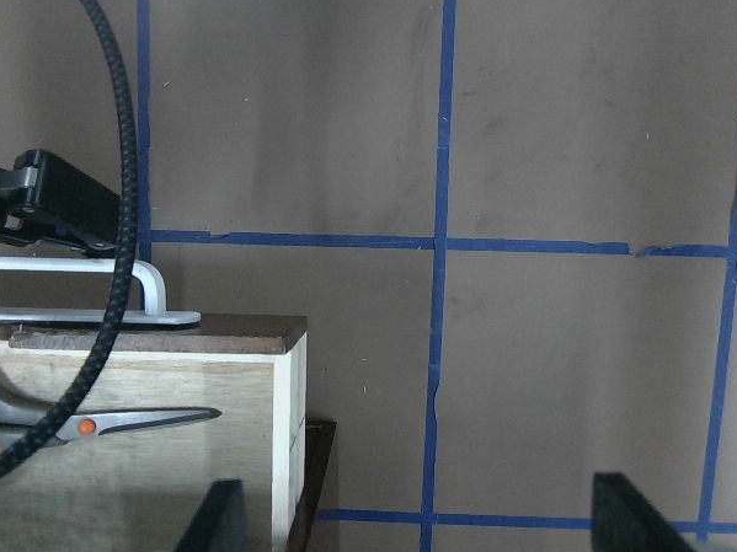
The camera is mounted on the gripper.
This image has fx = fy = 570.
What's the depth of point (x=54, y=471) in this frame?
367 mm

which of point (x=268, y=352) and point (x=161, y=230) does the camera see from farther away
point (x=161, y=230)

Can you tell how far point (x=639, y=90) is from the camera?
453 mm

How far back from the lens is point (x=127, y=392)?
364 mm

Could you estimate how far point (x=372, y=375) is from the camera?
486 mm

